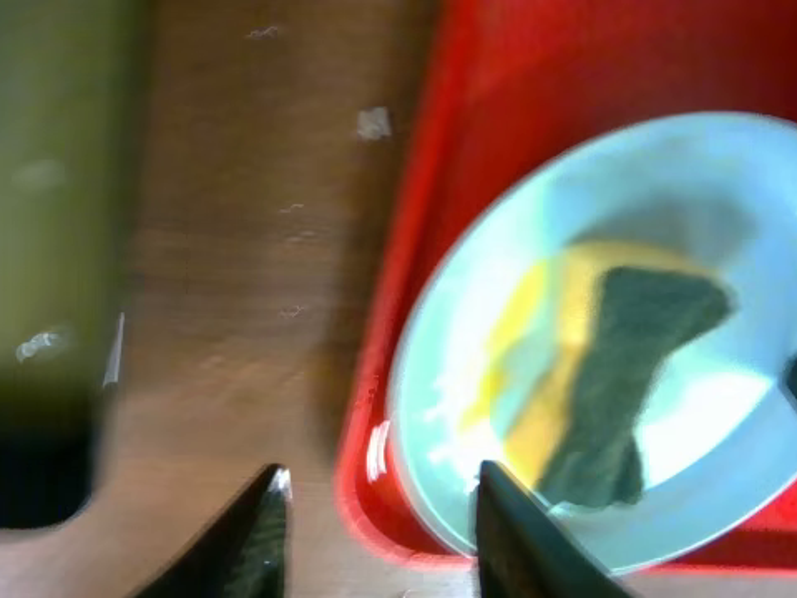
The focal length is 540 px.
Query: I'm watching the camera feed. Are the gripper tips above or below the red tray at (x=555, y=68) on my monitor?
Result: Below.
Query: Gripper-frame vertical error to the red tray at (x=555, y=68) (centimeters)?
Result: up 6.4
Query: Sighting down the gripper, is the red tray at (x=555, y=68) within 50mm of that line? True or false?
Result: False.
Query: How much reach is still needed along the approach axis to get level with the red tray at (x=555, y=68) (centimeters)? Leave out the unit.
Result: 10.7
